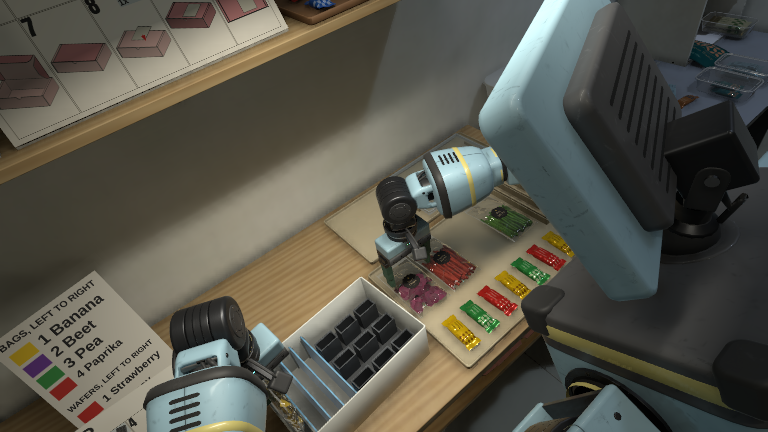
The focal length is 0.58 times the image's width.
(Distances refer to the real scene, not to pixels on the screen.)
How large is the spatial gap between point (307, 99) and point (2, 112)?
1.970ft

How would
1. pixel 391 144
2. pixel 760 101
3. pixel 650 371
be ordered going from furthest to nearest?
pixel 760 101, pixel 391 144, pixel 650 371

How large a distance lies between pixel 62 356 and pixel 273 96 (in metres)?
0.66

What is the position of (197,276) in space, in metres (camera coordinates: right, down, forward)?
(-0.462, 0.150, 1.118)

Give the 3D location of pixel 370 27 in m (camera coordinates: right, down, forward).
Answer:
(-0.033, -0.455, 1.090)

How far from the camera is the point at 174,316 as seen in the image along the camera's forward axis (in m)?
0.55

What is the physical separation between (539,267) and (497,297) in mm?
136

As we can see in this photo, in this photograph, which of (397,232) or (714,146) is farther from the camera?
(397,232)

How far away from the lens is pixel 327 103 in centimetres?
111.6

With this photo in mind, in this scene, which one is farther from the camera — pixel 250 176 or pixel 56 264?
pixel 250 176

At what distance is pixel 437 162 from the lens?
2.708 feet

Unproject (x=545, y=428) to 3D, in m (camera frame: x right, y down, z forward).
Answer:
(0.165, 0.217, 0.461)

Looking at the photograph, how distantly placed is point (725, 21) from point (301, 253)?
1.84 meters

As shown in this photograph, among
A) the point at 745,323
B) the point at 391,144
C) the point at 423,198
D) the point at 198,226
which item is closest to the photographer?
the point at 745,323

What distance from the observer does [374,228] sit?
1.20 meters

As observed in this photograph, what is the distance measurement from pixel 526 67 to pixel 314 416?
756 millimetres

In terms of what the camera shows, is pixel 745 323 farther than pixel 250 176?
No

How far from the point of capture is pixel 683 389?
1.276ft

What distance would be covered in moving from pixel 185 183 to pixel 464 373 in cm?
70.8

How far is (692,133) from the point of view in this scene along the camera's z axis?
417mm

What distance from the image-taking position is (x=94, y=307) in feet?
2.85

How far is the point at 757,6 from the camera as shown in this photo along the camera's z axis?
67.62 inches

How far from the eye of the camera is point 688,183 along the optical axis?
43.2 cm
